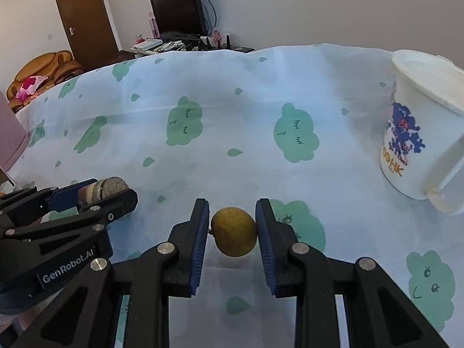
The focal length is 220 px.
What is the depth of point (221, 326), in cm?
9.9
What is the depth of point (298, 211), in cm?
15.1
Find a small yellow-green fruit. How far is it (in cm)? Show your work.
Pixel: (233, 231)
Opposite edges: (214, 241), (254, 221)
Apparent size = sqrt((254 - 214)^2 + (241 - 221)^2) = 45 px
Real size: about 2.3 cm
Depth = focal length * real size / apparent size = 220 * 2.3 / 45 = 11.2 cm
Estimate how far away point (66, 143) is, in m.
0.273
